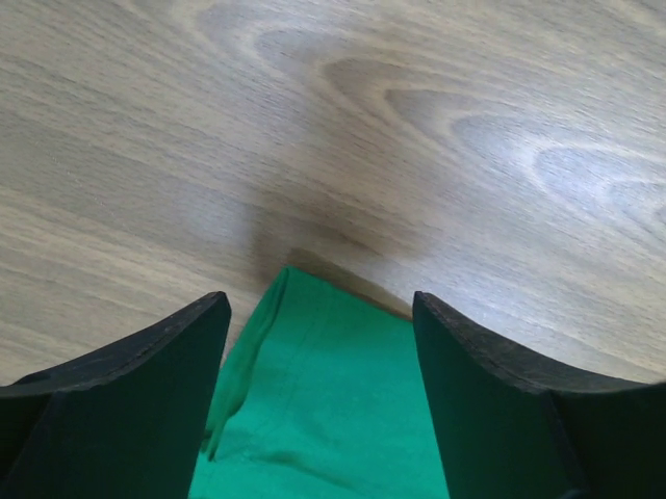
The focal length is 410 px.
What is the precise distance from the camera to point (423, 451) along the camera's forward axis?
0.21m

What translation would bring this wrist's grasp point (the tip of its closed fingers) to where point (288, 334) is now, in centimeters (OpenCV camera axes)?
(-1.6, 2.0, 3.5)

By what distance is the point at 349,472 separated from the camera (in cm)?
21.9

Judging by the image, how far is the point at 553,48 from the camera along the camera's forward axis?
0.466ft

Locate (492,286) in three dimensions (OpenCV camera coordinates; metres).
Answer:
(0.068, 0.014, 0.177)

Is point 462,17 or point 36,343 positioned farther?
point 36,343

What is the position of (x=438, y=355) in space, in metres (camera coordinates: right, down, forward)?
(0.030, 0.029, 0.117)

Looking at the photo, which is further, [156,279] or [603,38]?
[156,279]

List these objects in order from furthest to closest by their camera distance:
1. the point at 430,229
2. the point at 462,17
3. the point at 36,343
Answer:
the point at 36,343 > the point at 430,229 > the point at 462,17

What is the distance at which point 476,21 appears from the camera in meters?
0.14

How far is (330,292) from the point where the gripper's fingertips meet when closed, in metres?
0.03

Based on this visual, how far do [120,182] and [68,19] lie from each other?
0.06m

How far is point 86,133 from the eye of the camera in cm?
15.6

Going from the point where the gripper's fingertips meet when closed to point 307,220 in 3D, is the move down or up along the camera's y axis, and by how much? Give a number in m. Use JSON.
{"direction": "up", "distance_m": 0.030}

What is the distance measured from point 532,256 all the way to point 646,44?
84 millimetres

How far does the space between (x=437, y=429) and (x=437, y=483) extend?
12.7 cm

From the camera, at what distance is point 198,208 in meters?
0.17

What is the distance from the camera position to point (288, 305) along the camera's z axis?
0.18 m

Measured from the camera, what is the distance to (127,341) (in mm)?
97

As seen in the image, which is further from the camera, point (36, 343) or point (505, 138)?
point (36, 343)

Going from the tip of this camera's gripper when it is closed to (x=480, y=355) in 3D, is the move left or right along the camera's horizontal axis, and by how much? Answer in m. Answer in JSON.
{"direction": "right", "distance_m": 0.037}

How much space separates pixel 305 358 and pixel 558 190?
0.13 m

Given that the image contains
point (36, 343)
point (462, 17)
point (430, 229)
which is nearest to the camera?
point (462, 17)

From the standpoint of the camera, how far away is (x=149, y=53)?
0.474ft

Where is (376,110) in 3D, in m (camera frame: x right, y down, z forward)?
(0.015, -0.054, 0.151)

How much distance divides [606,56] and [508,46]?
0.04 metres

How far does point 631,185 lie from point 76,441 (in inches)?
7.61
